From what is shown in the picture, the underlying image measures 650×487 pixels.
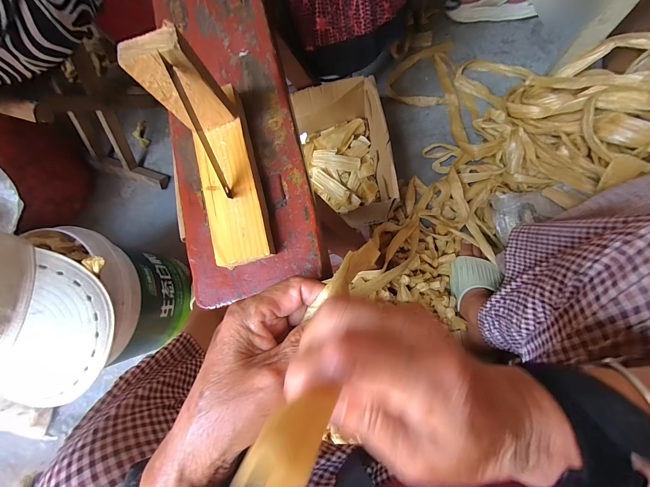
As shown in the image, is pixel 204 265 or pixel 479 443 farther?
pixel 204 265

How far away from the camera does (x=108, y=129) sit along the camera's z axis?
26.87 inches

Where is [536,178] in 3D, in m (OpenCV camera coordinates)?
(0.398, -0.123, 0.536)

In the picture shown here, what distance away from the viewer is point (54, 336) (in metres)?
0.399

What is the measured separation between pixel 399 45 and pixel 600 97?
1.394 feet

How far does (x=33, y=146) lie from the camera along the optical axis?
26.70 inches

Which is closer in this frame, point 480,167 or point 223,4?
point 223,4

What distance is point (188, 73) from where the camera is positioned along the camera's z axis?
190mm

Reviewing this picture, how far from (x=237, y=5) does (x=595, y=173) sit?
0.580 m

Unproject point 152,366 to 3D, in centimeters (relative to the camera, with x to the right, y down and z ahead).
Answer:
(-20.7, 14.7, 34.1)

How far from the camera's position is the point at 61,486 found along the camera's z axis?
0.664 ft

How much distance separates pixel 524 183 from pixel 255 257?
55.9 centimetres

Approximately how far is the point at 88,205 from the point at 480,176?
3.321 ft

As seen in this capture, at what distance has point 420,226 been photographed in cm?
61.2

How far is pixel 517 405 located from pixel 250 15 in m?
0.378

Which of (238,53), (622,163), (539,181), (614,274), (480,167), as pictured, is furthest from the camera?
(480,167)

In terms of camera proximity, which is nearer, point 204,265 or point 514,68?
point 204,265

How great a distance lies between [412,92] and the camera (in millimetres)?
683

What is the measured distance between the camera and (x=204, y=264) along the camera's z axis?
0.811ft

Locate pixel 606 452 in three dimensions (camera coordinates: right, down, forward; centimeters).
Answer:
(12.4, 9.3, 12.6)

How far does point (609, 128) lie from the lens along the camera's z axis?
46.9cm

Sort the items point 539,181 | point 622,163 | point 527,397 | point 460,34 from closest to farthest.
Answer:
1. point 527,397
2. point 622,163
3. point 539,181
4. point 460,34

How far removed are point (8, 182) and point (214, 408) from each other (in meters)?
0.711
